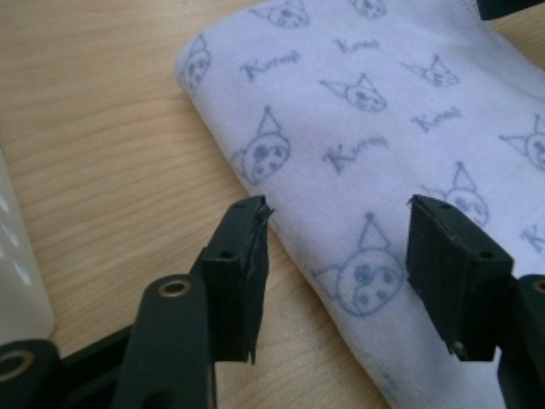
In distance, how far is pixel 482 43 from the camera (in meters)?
0.192

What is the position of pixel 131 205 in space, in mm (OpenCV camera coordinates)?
(-56, 0, 153)

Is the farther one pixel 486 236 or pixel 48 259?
pixel 48 259

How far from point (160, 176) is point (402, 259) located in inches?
4.16

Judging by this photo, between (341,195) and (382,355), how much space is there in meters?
0.050

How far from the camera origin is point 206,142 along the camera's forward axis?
6.90 inches

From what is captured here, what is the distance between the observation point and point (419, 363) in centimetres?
8.5

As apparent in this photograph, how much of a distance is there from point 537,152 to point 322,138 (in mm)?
92

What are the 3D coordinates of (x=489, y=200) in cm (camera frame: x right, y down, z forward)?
(8.1, -0.2, 13.2)

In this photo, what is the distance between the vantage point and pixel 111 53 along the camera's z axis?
21.4 cm

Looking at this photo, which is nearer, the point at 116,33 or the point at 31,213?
the point at 31,213

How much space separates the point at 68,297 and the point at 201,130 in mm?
90

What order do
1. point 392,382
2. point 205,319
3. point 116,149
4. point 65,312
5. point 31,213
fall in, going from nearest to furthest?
1. point 205,319
2. point 392,382
3. point 65,312
4. point 31,213
5. point 116,149

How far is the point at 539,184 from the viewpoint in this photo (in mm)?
137

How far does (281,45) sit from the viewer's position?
0.535 feet

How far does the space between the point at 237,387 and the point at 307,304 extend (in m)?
0.035

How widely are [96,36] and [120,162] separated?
105mm

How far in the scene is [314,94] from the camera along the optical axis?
14.6 centimetres

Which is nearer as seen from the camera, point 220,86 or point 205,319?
point 205,319

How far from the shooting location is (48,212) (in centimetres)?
15.0

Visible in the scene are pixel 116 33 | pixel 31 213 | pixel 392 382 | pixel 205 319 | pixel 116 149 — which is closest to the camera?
pixel 205 319

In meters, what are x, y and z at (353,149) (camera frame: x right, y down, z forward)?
(0.029, -0.020, 0.130)

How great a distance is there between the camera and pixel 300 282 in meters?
0.135
